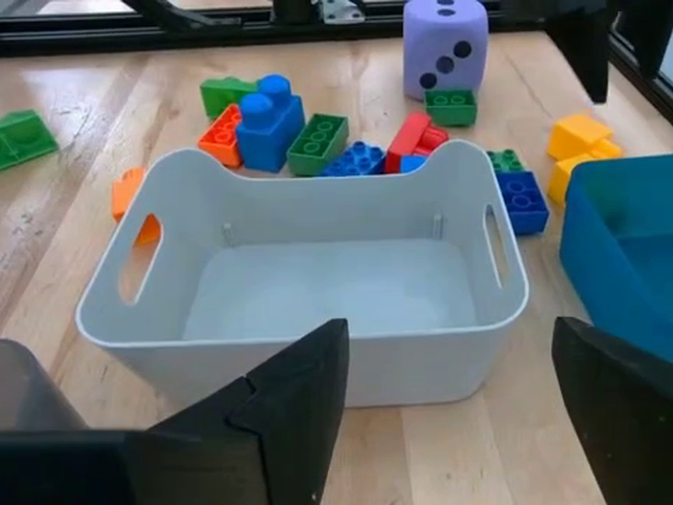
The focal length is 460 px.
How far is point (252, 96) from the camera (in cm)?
35.9
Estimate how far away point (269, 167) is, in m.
0.385
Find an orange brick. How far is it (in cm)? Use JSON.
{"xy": [219, 139], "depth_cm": 38.2}
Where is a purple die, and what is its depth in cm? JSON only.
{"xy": [446, 23], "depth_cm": 41.2}
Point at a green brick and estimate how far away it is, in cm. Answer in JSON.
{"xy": [320, 143], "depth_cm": 38.1}
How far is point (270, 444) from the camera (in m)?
0.061
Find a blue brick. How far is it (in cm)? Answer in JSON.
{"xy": [269, 128], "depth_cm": 36.4}
